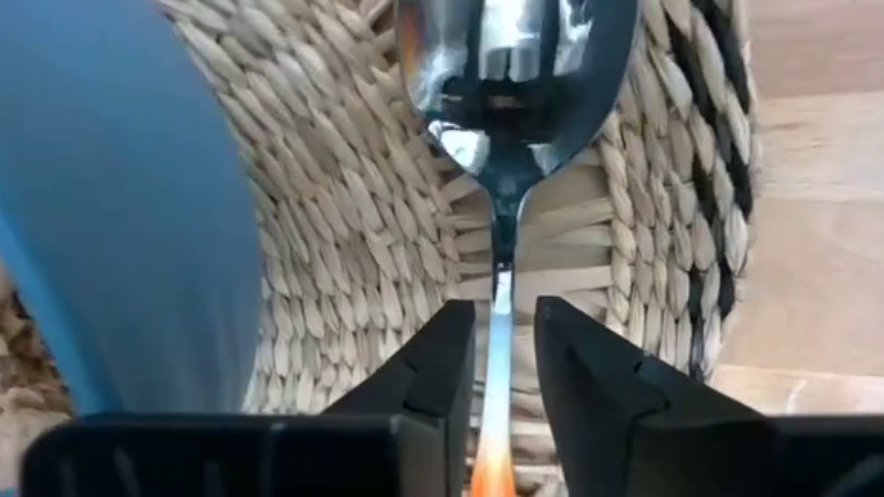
The lateral offset of the small blue bowl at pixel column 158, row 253 from the gripper fingertips is 0.056 metres left.
To point right at the small blue bowl, the image-frame shift for the gripper is up.
